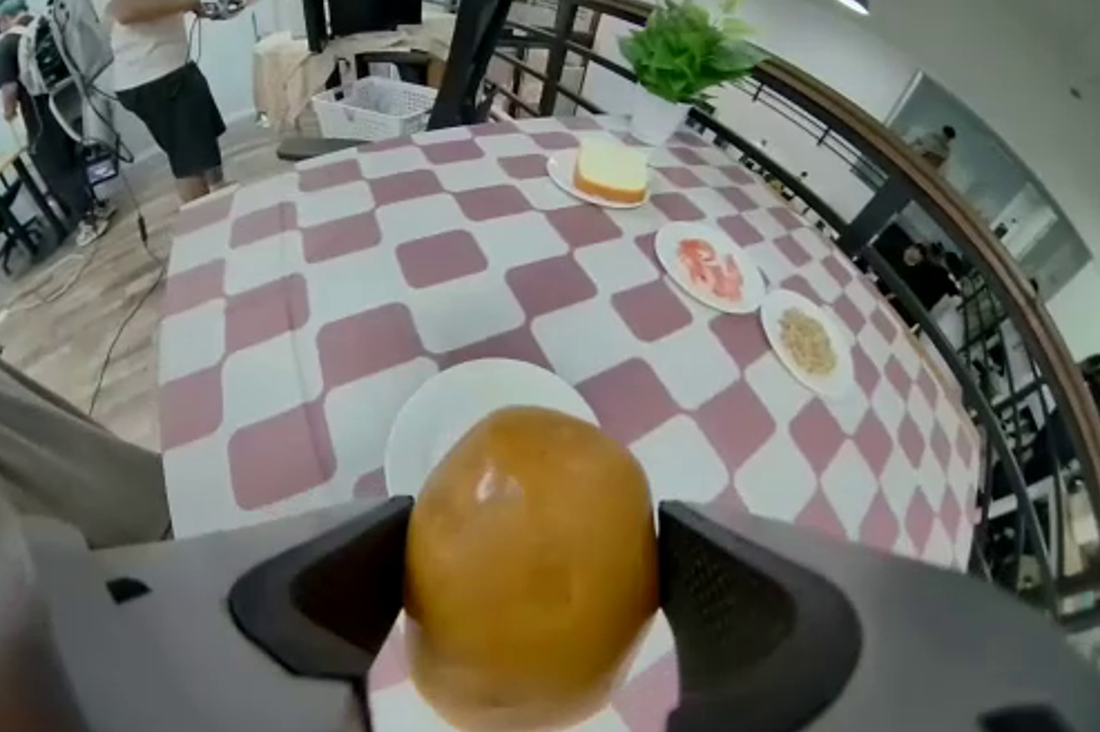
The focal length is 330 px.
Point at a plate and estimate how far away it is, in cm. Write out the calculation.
Location: (454, 409)
Edge pixels: (387, 449), (560, 378)
Size in pixels = √((560 − 387)² + (449 − 378)²) = 187 px
Actual size ≈ 13.5 cm
Distance = focal length × actual size ÷ size in pixels = 330 × 13.5 ÷ 187 = 23.8 cm
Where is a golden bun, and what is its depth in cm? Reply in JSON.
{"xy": [529, 538], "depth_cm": 6.3}
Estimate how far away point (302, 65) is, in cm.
79.0
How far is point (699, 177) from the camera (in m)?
0.52
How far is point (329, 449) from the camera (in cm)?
20.9
